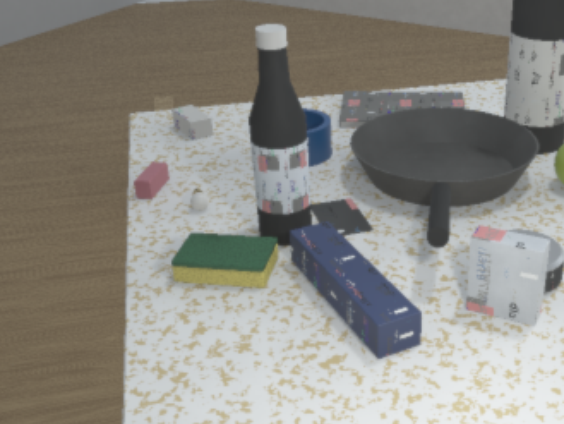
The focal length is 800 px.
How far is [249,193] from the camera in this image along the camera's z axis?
1016mm

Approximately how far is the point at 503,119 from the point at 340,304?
45.2 centimetres

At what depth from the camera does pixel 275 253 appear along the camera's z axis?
0.85 m

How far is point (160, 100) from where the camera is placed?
9.376 feet

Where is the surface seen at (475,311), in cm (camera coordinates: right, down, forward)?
(18.7, 9.6, 75.5)

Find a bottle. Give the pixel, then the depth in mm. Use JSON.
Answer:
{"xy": [278, 141], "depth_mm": 837}

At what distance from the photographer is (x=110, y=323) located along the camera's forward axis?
2.19 m

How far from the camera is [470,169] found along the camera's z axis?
1.03 meters

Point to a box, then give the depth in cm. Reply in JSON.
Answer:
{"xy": [192, 122], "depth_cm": 116.4}

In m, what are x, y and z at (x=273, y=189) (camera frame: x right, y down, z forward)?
(-0.008, -0.023, 0.863)

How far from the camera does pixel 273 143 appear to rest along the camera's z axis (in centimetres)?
83.8

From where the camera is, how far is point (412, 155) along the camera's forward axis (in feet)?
3.54

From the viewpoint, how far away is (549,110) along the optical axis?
3.414ft
